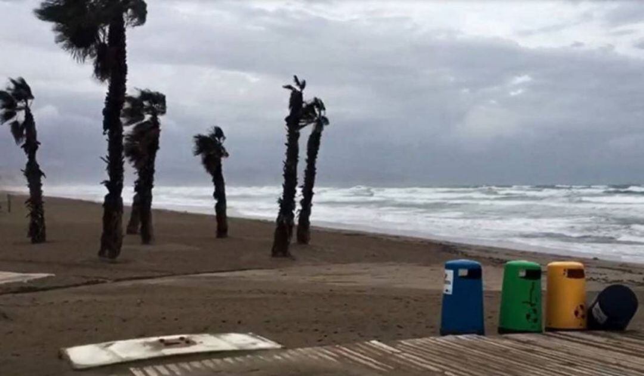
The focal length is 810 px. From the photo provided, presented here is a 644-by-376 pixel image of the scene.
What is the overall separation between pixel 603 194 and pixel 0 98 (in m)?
56.5

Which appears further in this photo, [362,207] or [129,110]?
[362,207]

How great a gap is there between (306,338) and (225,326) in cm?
109

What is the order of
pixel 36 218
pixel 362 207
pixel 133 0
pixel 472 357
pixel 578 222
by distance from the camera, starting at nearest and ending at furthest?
pixel 472 357 < pixel 133 0 < pixel 36 218 < pixel 578 222 < pixel 362 207

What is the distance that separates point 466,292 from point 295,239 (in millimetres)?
16451

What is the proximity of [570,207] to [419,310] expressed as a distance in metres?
41.3

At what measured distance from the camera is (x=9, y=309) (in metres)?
9.89

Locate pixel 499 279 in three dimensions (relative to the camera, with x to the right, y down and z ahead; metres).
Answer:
(3.38, 1.74, 15.38)

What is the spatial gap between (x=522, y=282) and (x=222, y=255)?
1278cm

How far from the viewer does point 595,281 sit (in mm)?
15297

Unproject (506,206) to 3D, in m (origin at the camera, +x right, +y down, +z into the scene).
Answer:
(12.14, 1.20, 53.28)

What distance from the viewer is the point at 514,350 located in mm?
7320

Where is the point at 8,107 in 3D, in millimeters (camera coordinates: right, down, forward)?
(-7869, -2029, 20344)

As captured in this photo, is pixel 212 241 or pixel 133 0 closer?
pixel 133 0

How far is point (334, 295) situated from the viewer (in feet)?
38.4

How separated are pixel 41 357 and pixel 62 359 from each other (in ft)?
0.94

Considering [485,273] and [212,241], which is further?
[212,241]

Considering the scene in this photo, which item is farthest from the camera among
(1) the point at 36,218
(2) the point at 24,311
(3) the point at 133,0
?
(1) the point at 36,218

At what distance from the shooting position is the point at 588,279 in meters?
15.9

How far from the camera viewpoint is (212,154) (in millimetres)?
23922

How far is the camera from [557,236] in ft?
102

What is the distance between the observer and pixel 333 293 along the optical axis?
39.3 feet

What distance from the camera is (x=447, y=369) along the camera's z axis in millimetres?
6547
